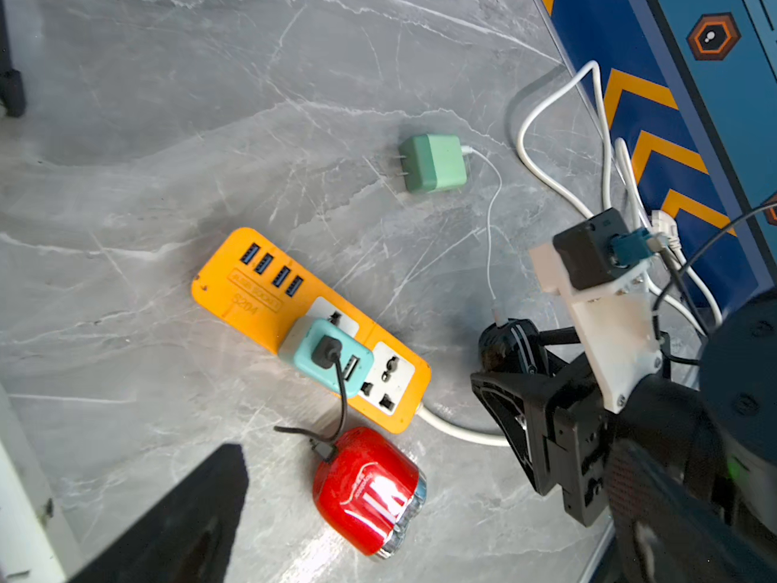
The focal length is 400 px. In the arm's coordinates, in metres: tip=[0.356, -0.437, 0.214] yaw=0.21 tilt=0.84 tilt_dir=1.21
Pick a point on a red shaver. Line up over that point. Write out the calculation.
Red shaver: pixel (366, 490)
Where the gripper would land: (274, 379)
Offset right in the image ~ 0.051 m
Offset up in the image ~ -0.062 m
Image right, in the arm's axes = (cos(yaw), sin(yaw)) = (cos(0.21), sin(0.21)) = (0.978, 0.208)
Image up, in the arm's axes = (-sin(yaw), cos(yaw)) = (-0.208, 0.978)
Move = offset right * image right + offset up * image up = 0.051 * (0.978, 0.208) + (-0.062) * (-0.208, 0.978) = (0.063, -0.050) m
Goal = tip + move = (0.356, -0.437) + (0.063, -0.050) = (0.419, -0.487) m
Distance to move = sqrt(0.063**2 + (-0.050)**2) = 0.080 m
Already lined up (within 0.02 m)? 0.080 >= 0.02, so no
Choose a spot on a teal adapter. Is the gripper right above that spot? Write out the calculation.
Teal adapter: pixel (326, 360)
Where the gripper would land: (274, 379)
Offset right in the image ~ 0.005 m
Offset up in the image ~ 0.016 m
Image right, in the arm's axes = (cos(yaw), sin(yaw)) = (cos(0.21), sin(0.21)) = (0.978, 0.208)
Image up, in the arm's axes = (-sin(yaw), cos(yaw)) = (-0.208, 0.978)
Move = offset right * image right + offset up * image up = 0.005 * (0.978, 0.208) + 0.016 * (-0.208, 0.978) = (0.002, 0.017) m
Goal = tip + move = (0.356, -0.437) + (0.002, 0.017) = (0.358, -0.420) m
Distance to move = sqrt(0.002**2 + 0.017**2) = 0.017 m
Lined up (within 0.02 m)? 0.017 < 0.02, so yes
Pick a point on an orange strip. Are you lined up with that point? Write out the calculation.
Orange strip: pixel (255, 284)
Where the gripper would land: (274, 379)
Offset right in the image ~ -0.021 m
Offset up in the image ~ 0.055 m
Image right, in the arm's axes = (cos(yaw), sin(yaw)) = (cos(0.21), sin(0.21)) = (0.978, 0.208)
Image up, in the arm's axes = (-sin(yaw), cos(yaw)) = (-0.208, 0.978)
Move = offset right * image right + offset up * image up = -0.021 * (0.978, 0.208) + 0.055 * (-0.208, 0.978) = (-0.032, 0.049) m
Goal = tip + move = (0.356, -0.437) + (-0.032, 0.049) = (0.324, -0.388) m
Distance to move = sqrt((-0.032)**2 + 0.049**2) = 0.059 m
Lined up (within 0.02 m)? 0.059 >= 0.02, so no
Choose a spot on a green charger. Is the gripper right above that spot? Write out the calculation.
Green charger: pixel (432, 163)
Where the gripper would land: (274, 379)
Offset right in the image ~ 0.103 m
Offset up in the image ~ 0.150 m
Image right, in the arm's axes = (cos(yaw), sin(yaw)) = (cos(0.21), sin(0.21)) = (0.978, 0.208)
Image up, in the arm's axes = (-sin(yaw), cos(yaw)) = (-0.208, 0.978)
Move = offset right * image right + offset up * image up = 0.103 * (0.978, 0.208) + 0.150 * (-0.208, 0.978) = (0.070, 0.168) m
Goal = tip + move = (0.356, -0.437) + (0.070, 0.168) = (0.426, -0.269) m
Distance to move = sqrt(0.070**2 + 0.168**2) = 0.182 m
Lined up (within 0.02 m)? 0.182 >= 0.02, so no
